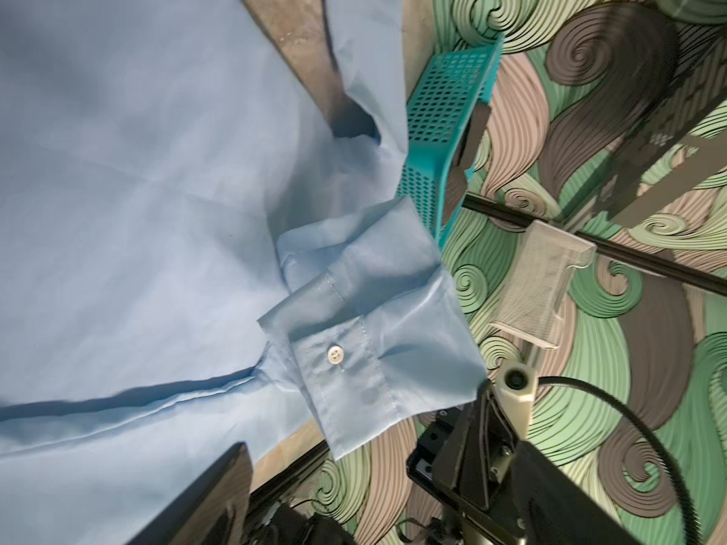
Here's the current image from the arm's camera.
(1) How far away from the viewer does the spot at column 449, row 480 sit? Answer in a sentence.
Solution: The estimated depth of the spot at column 449, row 480 from the camera is 8.4 in.
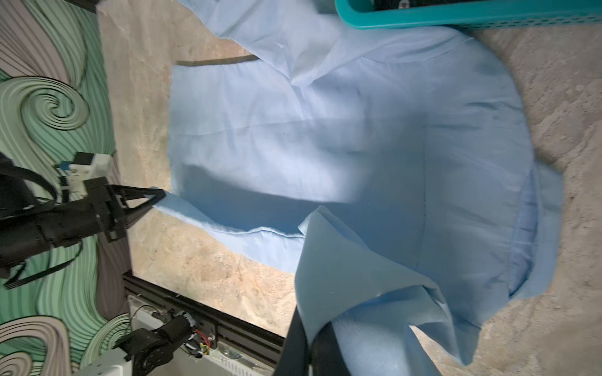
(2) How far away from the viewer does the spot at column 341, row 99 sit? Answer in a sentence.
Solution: The estimated depth of the spot at column 341, row 99 from the camera is 12.7 in.
